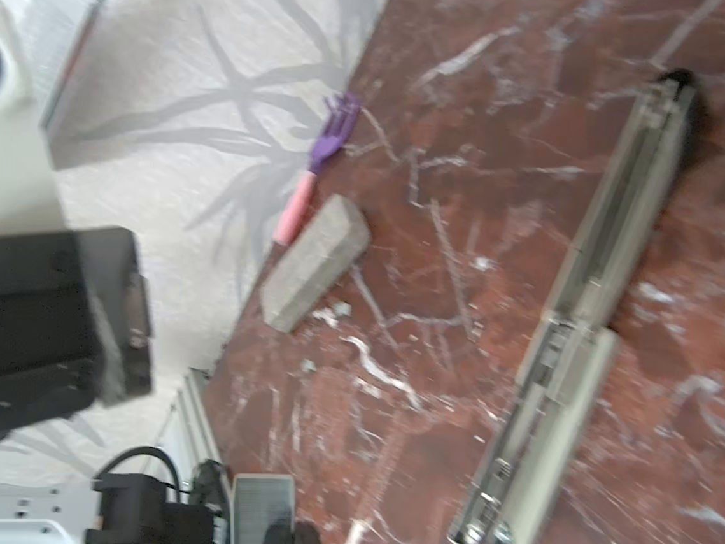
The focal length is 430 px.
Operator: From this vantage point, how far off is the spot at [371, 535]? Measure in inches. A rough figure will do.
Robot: about 13 inches
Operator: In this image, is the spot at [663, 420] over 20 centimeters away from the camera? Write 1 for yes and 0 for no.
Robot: 1
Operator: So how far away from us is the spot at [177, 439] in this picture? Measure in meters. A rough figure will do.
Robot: about 0.66 meters
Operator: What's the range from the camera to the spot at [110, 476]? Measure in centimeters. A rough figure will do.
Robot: about 40 centimeters
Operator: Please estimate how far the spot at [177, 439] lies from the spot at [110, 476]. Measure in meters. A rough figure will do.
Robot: about 0.27 meters
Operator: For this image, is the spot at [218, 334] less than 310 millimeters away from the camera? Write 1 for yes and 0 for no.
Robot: 0
